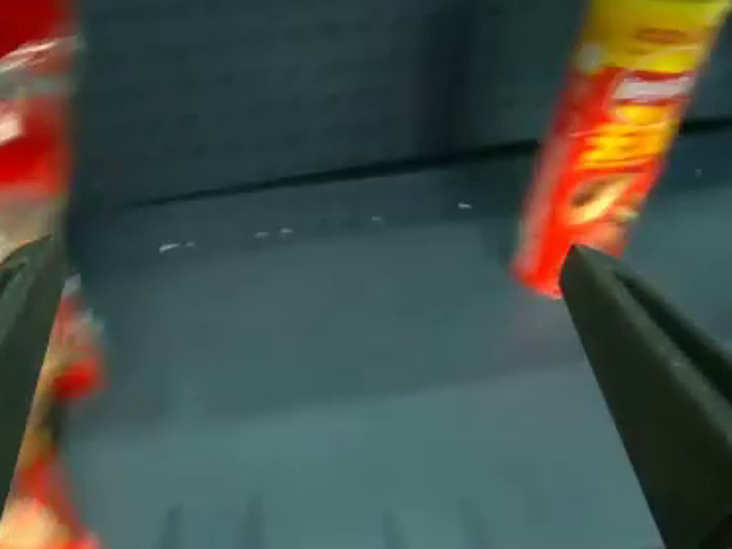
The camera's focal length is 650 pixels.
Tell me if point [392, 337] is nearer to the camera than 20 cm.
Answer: nope
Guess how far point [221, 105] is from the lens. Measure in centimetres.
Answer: 40.8 cm or so.
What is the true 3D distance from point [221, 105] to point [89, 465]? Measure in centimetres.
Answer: Just about 23.2 cm.
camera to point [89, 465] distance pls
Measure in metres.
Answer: 0.336 m from the camera.
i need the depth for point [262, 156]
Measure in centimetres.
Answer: The depth is 43.8 cm.
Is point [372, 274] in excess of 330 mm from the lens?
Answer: yep
